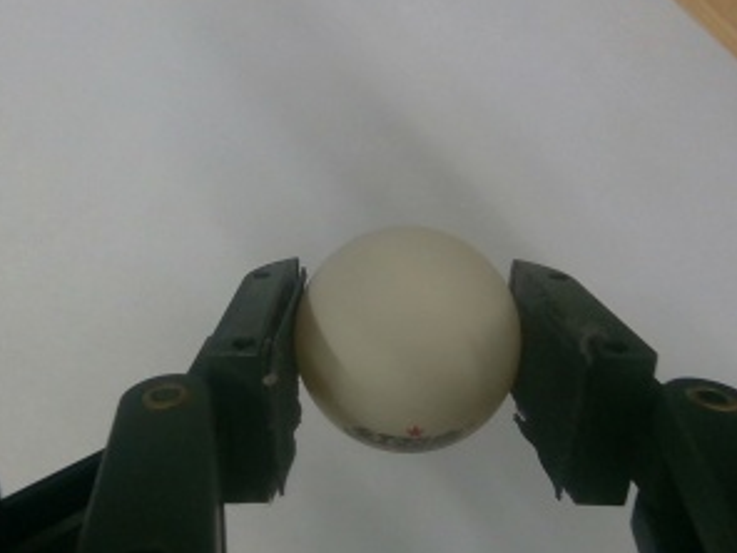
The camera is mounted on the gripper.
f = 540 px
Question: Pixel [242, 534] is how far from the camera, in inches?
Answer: 7.7 in.

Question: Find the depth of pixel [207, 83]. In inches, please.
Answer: 9.0 in.

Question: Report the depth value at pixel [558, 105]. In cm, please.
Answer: 24.9 cm.

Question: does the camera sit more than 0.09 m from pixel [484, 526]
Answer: Yes.

